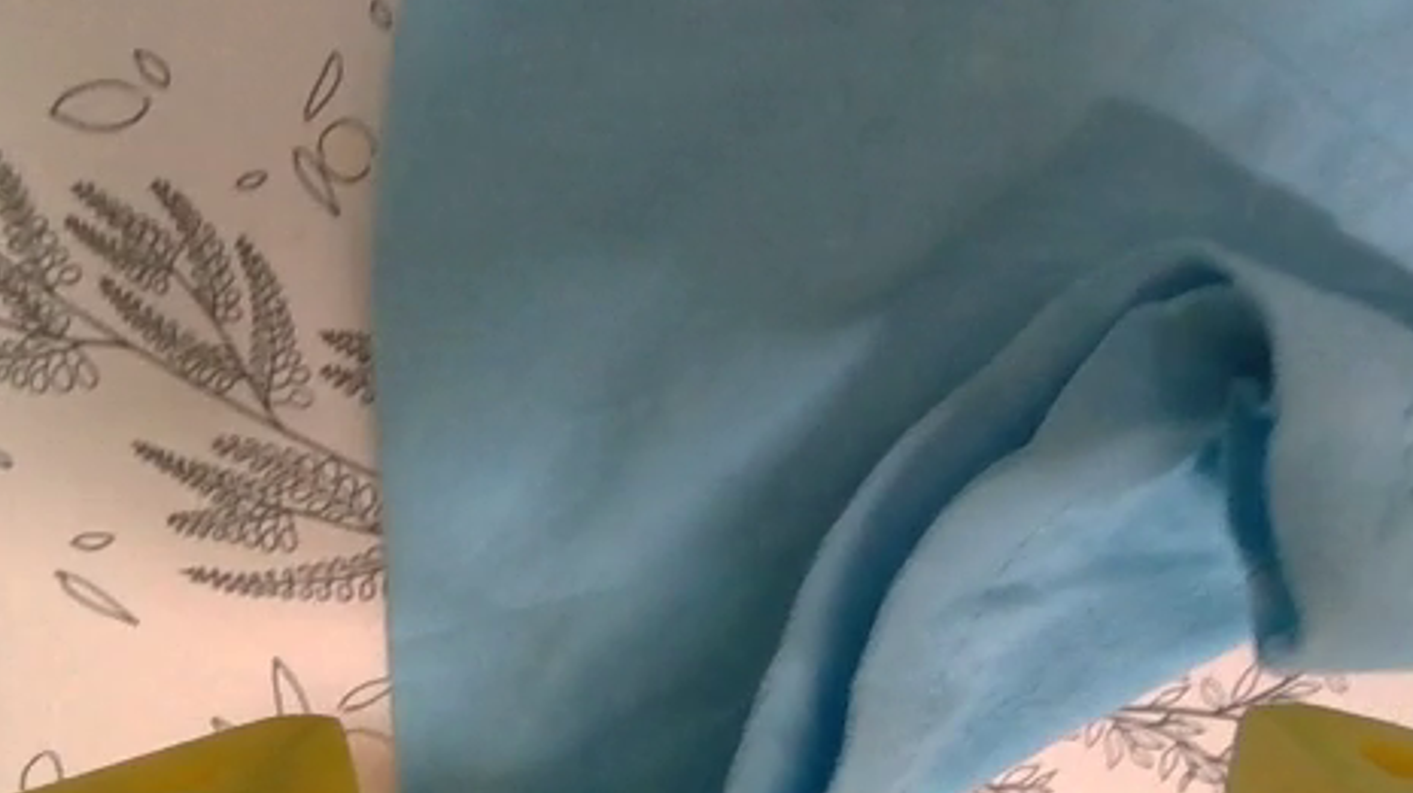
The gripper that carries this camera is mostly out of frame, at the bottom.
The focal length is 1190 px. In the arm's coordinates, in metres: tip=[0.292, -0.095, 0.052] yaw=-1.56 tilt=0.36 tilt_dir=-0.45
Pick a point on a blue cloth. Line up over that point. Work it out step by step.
Blue cloth: at (1058, 183)
Where the gripper would land: (734, 598)
Gap right in the picture ≈ 0.036 m
Gap up in the picture ≈ 0.045 m
Picture right, in the arm's axes = (cos(yaw), sin(yaw)) = (cos(-1.56), sin(-1.56)) = (0.011, -1.000)
Picture up, in the arm's axes = (-sin(yaw), cos(yaw)) = (1.000, 0.011)
Move = gap right × picture right + gap up × picture up = 0.036 × (0.011, -1.000) + 0.045 × (1.000, 0.011) = (0.045, -0.036) m
Target = tip + move = (0.292, -0.095) + (0.045, -0.036) = (0.337, -0.131) m
Distance to move = √(0.045² + (-0.036)²) = 0.058 m
Lined up to begin with (within 0.02 m)? 0.058 ≥ 0.02, so no
